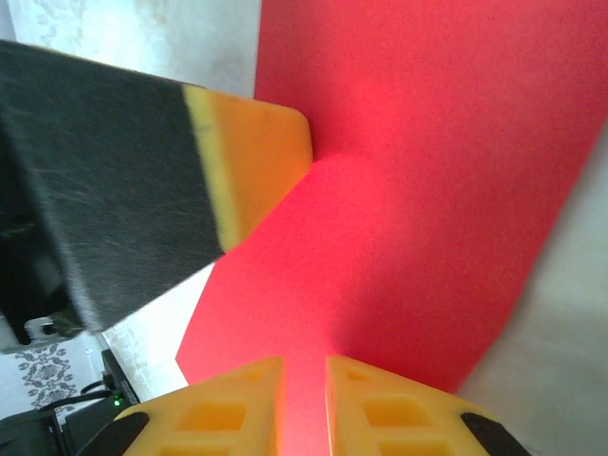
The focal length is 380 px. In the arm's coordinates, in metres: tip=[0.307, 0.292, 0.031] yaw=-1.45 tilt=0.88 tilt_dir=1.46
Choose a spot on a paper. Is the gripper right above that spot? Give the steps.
Paper: at (427, 189)
Going straight down, the gripper lands at: (359, 344)
Offset right in the image ≈ 0.018 m
Offset up in the image ≈ 0.046 m
Image right, in the arm's axes = (cos(yaw), sin(yaw)) = (cos(-1.45), sin(-1.45)) = (0.121, -0.993)
Image up, in the arm's axes = (-sin(yaw), cos(yaw)) = (0.993, 0.121)
Move = offset right × image right + offset up × image up = 0.018 × (0.121, -0.993) + 0.046 × (0.993, 0.121) = (0.048, -0.012) m
Goal = tip + move = (0.307, 0.292) + (0.048, -0.012) = (0.355, 0.280) m
Distance to move = √(0.048² + (-0.012)²) = 0.049 m
Lined up (within 0.02 m)? 0.049 ≥ 0.02, so no
